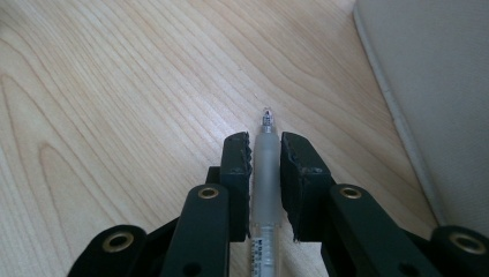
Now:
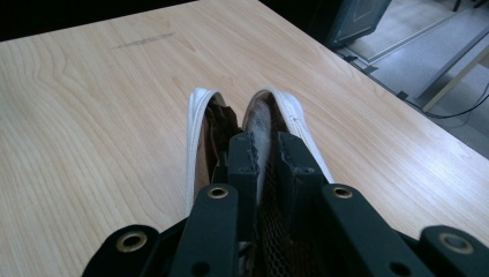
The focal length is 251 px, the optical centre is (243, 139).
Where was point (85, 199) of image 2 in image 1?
[193, 61]
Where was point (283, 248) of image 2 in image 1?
moved
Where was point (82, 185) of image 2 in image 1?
[182, 44]
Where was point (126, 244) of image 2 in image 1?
on the gripper
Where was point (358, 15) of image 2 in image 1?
out of view
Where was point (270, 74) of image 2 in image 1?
out of view
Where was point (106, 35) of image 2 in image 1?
out of view
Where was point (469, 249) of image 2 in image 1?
on the gripper
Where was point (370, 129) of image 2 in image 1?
out of view
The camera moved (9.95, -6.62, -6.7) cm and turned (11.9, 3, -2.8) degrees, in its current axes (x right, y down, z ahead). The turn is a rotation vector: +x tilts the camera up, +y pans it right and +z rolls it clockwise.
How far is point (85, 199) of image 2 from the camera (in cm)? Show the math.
Same point in image 1: (193, 61)
Lens distortion: small
Corrected for the turn = (193, 61) rotated by (-11.9, -3, 2.8) degrees = (184, 112)
Parallax in x = 184 - 85 = 99 px
Pixels from centre = 184 - 243 = -59 px
Depth = (focal length * move right - pixels from centre * move ahead) / parallax = (251 * 9.95 - (-59) * (-6.7)) / 99 = (2497.45 - 395.3) / 99 = 2102.15 / 99 = 21.2 cm
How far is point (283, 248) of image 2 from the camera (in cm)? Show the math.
Same point in image 1: it moved, so can't triangulate
Estimated depth ~ 8.4 cm
